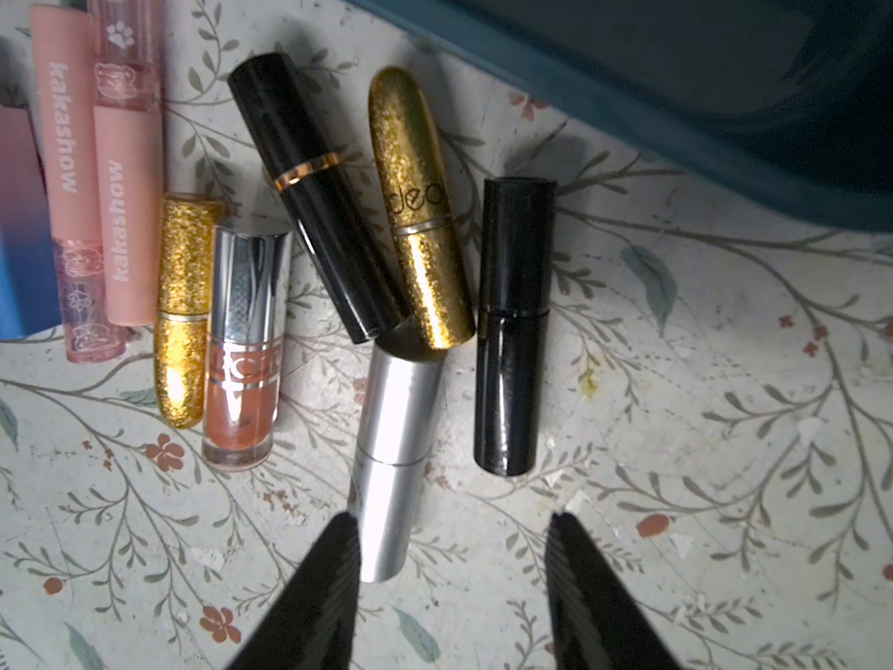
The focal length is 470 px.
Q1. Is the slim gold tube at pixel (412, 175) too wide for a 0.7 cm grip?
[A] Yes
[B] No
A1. A

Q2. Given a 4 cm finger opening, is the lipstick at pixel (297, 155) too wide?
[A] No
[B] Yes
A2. A

